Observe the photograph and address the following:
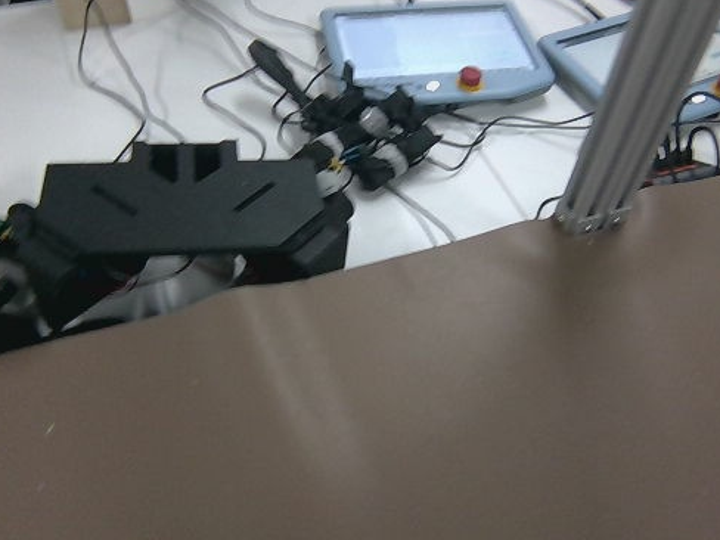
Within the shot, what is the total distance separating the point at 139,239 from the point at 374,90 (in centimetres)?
35.9

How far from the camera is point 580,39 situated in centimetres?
91.3

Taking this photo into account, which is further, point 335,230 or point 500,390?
point 335,230

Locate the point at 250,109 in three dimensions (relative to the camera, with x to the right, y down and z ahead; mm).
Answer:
(-133, -195, 834)

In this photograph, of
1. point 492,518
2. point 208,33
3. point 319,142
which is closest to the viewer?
point 492,518

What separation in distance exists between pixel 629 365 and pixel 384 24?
22.14 inches

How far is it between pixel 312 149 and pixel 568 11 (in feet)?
1.658

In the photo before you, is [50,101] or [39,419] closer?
[39,419]

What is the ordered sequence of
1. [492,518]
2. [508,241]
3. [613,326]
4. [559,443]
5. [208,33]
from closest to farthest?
[492,518] < [559,443] < [613,326] < [508,241] < [208,33]

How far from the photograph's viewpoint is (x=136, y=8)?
93.6 centimetres

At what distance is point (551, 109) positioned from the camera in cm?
85.6

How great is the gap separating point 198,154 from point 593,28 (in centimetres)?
59.6

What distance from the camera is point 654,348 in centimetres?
56.0

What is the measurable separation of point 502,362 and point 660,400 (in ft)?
0.417

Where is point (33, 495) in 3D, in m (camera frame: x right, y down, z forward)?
(-0.217, 0.150, 0.469)

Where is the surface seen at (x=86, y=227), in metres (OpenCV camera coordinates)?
(-0.218, -0.034, 0.556)

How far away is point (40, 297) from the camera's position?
54.9 centimetres

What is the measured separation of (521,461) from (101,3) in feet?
2.573

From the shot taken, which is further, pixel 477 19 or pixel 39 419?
pixel 477 19

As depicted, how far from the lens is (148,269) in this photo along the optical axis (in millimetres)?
583

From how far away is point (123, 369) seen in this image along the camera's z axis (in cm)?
52.2

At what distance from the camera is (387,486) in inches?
19.07

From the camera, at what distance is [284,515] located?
1.546 ft
